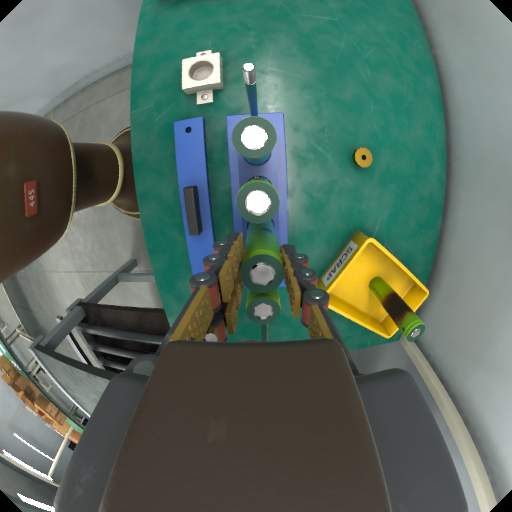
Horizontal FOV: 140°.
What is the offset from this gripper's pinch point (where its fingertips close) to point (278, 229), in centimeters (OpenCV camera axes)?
(2.6, -4.3, 11.4)

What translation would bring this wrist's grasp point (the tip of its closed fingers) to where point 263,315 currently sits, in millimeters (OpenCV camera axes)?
(2, 50, 25)

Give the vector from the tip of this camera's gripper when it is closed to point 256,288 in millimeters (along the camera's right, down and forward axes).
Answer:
(-5, 18, -10)

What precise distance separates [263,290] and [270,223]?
0.11m

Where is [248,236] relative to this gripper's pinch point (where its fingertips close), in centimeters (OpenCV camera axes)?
(-1.2, -2.6, 4.0)

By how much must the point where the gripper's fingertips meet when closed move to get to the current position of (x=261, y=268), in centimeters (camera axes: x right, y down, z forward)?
(-0.1, 0.2, -1.6)

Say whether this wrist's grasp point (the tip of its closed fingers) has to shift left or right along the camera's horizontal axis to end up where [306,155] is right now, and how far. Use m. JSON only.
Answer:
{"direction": "right", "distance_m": 0.067}

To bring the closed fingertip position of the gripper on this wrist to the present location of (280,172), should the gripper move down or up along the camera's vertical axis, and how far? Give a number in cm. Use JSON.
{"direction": "up", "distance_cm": 12.3}

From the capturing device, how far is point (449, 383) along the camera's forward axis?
23.4 cm

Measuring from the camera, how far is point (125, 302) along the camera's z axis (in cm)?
137.3

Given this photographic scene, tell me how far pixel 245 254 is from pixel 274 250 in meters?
0.02

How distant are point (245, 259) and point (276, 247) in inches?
1.34

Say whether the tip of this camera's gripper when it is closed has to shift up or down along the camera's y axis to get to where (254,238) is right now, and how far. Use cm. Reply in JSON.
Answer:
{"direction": "up", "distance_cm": 2.2}

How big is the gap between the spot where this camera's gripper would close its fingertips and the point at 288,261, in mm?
27

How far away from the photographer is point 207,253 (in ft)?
1.04

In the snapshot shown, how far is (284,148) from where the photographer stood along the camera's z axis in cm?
25.9

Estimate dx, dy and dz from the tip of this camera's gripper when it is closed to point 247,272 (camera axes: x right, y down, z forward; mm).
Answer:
(-11, 5, -15)

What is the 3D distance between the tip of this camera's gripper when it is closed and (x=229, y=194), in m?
0.16

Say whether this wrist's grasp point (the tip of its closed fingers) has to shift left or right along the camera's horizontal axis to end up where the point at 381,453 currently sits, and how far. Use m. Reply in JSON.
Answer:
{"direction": "right", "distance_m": 0.020}

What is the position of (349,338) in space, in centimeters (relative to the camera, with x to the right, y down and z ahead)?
(20.5, 18.1, 40.2)
